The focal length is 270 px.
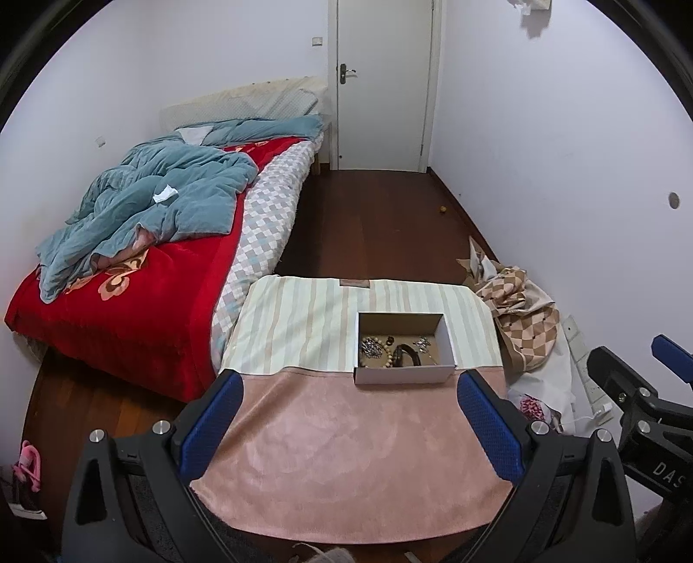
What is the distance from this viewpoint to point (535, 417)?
2.095 feet

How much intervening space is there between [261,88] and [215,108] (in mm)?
449

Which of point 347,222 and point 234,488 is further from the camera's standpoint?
point 347,222

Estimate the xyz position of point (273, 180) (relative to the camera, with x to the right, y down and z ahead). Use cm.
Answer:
(-31.7, -48.2, 102.3)

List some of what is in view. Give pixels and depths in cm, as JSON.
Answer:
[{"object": "small open cardboard box", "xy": [403, 375], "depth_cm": 44.4}, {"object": "white door", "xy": [383, 82], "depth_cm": 170.5}, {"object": "bed", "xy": [143, 269], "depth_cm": 62.0}, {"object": "cloth-covered table", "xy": [347, 455], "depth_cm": 38.2}, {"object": "small silver charm", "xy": [421, 343], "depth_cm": 53.6}]

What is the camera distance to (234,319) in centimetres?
56.2

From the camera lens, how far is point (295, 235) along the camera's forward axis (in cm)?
157.5

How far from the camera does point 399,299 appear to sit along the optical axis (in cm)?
62.1

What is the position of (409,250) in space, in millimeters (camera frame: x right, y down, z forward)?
(357, -252, 1499)

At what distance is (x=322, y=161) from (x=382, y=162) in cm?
57.1

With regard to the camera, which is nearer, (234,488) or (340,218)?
(234,488)

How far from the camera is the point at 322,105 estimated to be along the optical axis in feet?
5.763

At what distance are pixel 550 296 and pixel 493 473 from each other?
2.842 ft

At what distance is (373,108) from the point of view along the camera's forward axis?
6.207 feet

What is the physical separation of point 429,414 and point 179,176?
3.809ft

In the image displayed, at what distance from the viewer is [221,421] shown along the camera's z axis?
8.7 centimetres

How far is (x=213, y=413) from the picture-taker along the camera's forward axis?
81 mm

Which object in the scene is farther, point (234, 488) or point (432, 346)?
point (432, 346)
